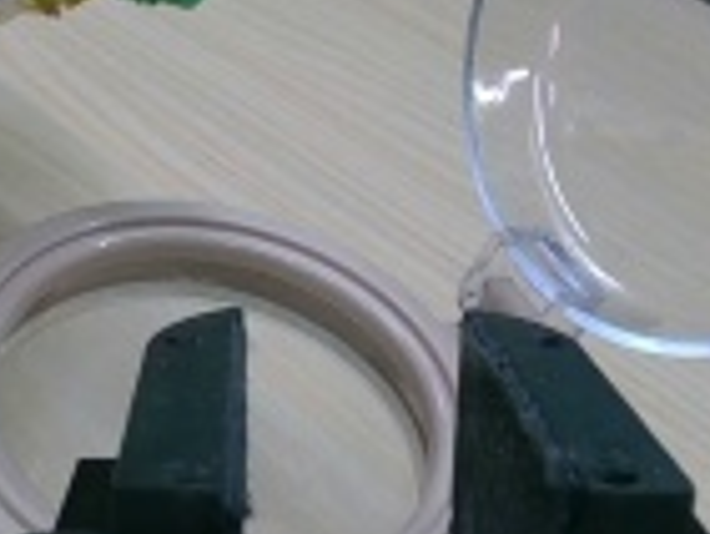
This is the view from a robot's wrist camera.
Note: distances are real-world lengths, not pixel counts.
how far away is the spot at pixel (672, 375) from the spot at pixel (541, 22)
Approximately 7.4 inches.
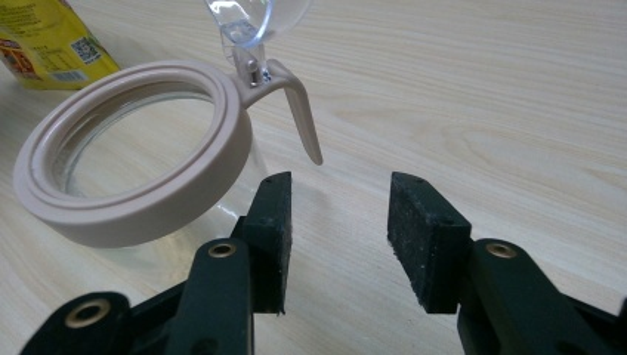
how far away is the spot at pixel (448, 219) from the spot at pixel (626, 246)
Approximately 6.0 inches.
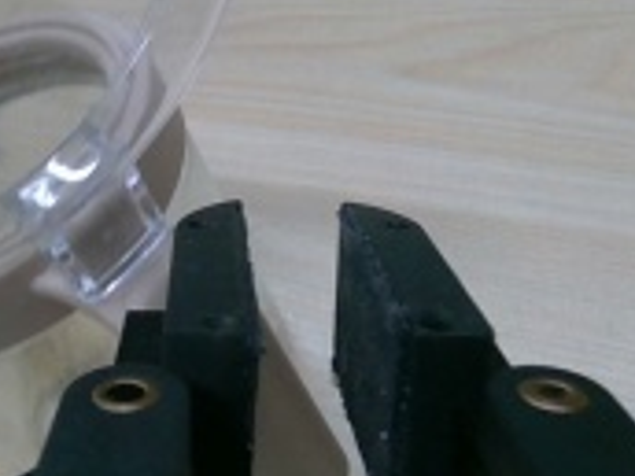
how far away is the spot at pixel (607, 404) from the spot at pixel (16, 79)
Approximately 5.3 inches.
